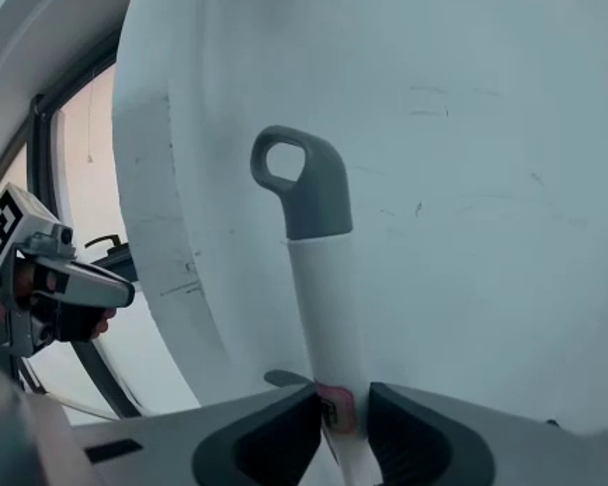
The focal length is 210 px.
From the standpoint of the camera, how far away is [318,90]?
0.264 metres

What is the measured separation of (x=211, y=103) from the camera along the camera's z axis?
28.1cm

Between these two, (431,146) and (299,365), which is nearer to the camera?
(431,146)

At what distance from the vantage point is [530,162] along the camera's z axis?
23.0cm

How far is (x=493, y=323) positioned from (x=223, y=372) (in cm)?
48.2

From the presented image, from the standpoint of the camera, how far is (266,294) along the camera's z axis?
1.024 feet

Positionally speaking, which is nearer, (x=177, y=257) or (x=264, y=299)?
(x=177, y=257)

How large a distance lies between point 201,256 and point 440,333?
39.0 cm

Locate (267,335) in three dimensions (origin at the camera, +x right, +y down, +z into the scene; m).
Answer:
(-0.062, 0.144, 0.321)

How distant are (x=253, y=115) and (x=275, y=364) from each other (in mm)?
378

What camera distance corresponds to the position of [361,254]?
0.942ft

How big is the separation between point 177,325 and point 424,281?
1.234 ft

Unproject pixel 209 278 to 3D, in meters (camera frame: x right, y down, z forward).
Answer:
(-0.131, 0.046, 0.288)

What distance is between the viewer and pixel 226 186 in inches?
11.60

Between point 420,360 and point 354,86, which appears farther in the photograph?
point 420,360

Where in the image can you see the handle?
(318, 294)

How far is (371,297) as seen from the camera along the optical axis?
0.966 ft

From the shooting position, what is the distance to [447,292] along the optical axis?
10.99 inches
